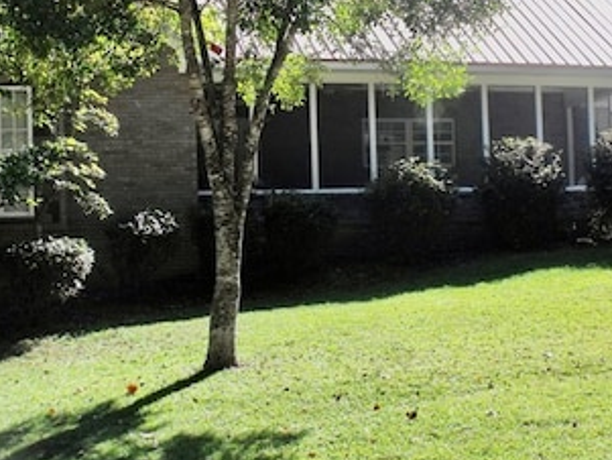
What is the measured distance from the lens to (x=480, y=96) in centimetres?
1753

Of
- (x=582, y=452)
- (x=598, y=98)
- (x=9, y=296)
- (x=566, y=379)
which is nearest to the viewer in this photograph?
(x=582, y=452)

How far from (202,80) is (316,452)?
13.9 ft

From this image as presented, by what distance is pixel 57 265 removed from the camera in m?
12.4

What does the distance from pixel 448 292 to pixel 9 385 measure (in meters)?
5.70

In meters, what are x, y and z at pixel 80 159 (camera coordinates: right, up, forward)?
(-3.20, 1.00, 13.83)

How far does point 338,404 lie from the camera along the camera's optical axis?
8.31 m

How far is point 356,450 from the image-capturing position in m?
7.19

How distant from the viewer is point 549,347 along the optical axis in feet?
31.9

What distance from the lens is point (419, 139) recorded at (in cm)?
1930

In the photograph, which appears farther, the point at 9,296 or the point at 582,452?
the point at 9,296

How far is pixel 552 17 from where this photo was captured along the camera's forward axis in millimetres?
18697

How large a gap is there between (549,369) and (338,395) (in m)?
2.11

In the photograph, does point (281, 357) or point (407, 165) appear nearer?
point (281, 357)

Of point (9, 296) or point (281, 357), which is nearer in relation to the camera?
point (281, 357)

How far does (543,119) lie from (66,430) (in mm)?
14645

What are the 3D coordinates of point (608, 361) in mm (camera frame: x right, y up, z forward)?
(2982, -1291, 9212)

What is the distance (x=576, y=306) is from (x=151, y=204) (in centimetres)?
656

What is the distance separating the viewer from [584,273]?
1318cm

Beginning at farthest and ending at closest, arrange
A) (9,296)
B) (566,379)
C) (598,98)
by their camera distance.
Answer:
(598,98), (9,296), (566,379)

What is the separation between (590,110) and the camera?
17721 mm

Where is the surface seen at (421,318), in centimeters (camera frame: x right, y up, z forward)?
(135, -103, 1103)

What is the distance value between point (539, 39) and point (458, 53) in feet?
26.0
